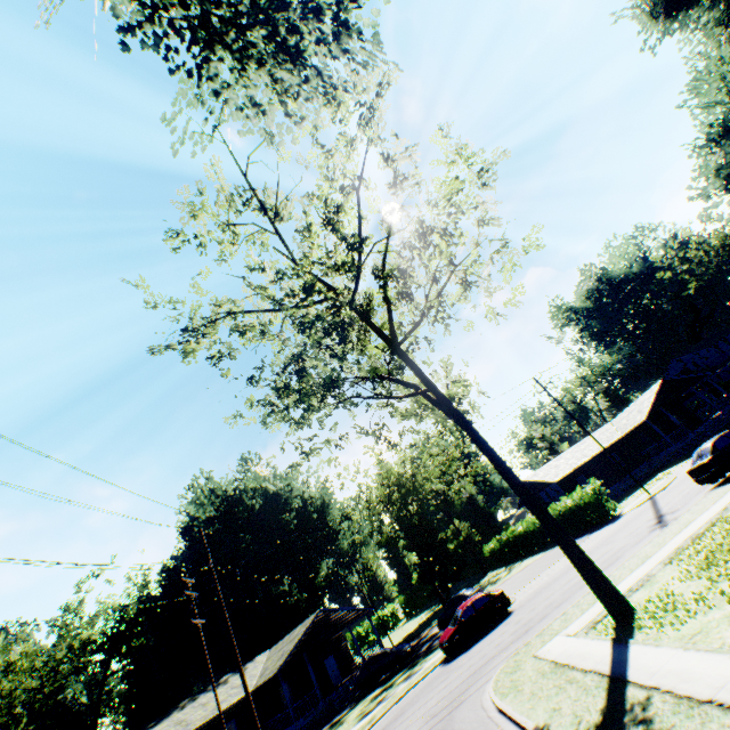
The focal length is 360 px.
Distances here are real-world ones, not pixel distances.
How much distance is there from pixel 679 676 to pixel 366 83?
1879cm

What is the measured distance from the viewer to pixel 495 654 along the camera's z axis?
15.8 meters

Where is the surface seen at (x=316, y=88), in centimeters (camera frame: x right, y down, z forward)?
(-174, -990, 1307)

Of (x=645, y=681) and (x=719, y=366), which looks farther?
(x=719, y=366)

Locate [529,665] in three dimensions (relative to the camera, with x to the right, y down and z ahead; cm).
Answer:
(542, 987, 1199)

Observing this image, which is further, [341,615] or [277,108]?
[341,615]

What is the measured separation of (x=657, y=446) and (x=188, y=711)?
49.4 metres

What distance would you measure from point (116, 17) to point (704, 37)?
89.8 ft

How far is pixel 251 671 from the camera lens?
109 feet

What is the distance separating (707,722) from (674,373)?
3182 inches

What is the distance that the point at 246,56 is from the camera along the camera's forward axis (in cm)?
1250

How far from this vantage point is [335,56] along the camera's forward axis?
52.6 ft

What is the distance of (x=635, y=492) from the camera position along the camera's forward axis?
3359 centimetres

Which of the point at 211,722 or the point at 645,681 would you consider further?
the point at 211,722

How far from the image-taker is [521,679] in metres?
11.4

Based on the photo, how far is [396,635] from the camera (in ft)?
185

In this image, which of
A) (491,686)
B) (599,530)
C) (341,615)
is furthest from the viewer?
(341,615)

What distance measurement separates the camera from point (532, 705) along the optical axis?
9.48 m

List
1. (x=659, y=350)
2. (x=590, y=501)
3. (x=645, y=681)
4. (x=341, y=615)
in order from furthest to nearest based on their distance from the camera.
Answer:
(x=659, y=350) > (x=341, y=615) > (x=590, y=501) > (x=645, y=681)

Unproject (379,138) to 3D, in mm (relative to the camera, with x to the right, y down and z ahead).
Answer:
(490, -7783, 12547)

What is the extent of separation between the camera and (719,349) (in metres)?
61.2

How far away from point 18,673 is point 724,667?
58608 mm

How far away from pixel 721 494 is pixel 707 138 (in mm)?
19591
